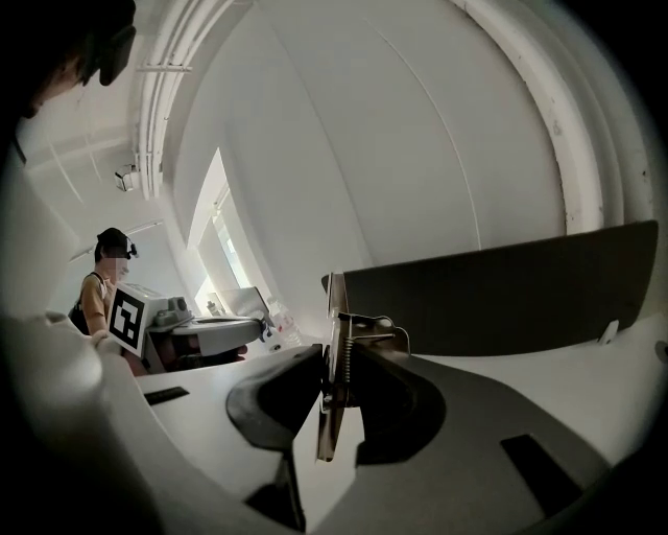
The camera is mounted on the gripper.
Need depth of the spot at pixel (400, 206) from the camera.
Maybe 13.8 inches.

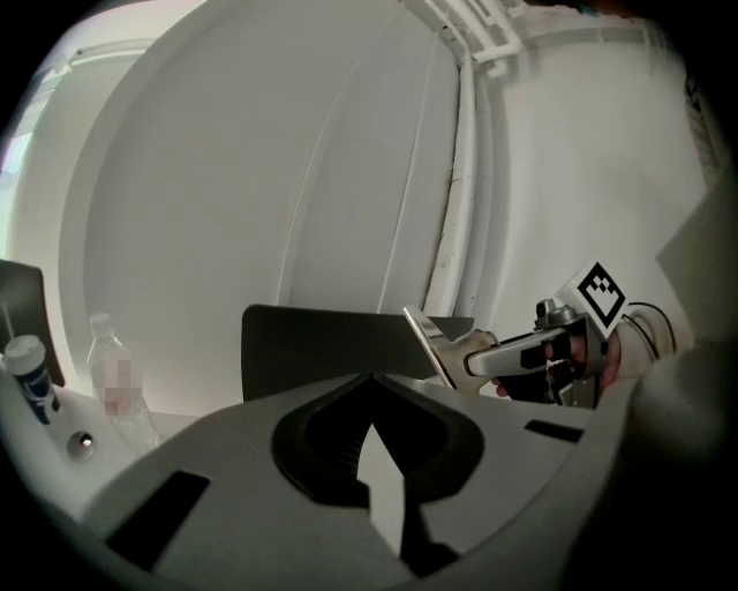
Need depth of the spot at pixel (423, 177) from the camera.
Maybe 21.2 inches.

